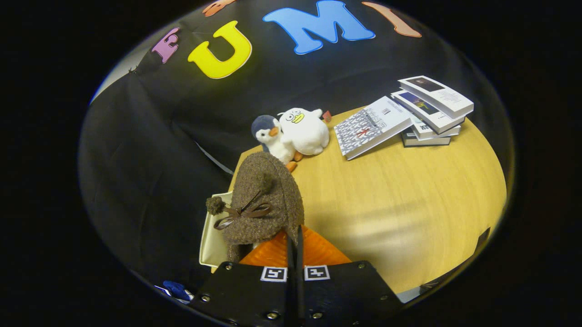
[request] Pixel (295, 107) is how far from the camera? No need to be exact.
[reply] 63cm
[request] How far apart are pixel (299, 177) and pixel (405, 91) in real space, point to point? No need to be exact.
[reply] 55cm
[request] Which is closer to where the photo was taken from, pixel (405, 91) or pixel (384, 217)?
[reply] Pixel (384, 217)
[request] Not the pixel distance, the real one: how far is pixel (278, 120) from pixel (384, 217)? No need to be exact.
[reply] 50cm
[request] Which is farther from the spot the photo was taken from, pixel (377, 220) or pixel (299, 177)?
[reply] Pixel (299, 177)
[request] Estimate the camera's range to pixel (397, 240). No need to be exact.
[reply] 25cm
[request] What's the distance from my viewpoint to pixel (278, 120)? No need to be exact.
[reply] 53cm
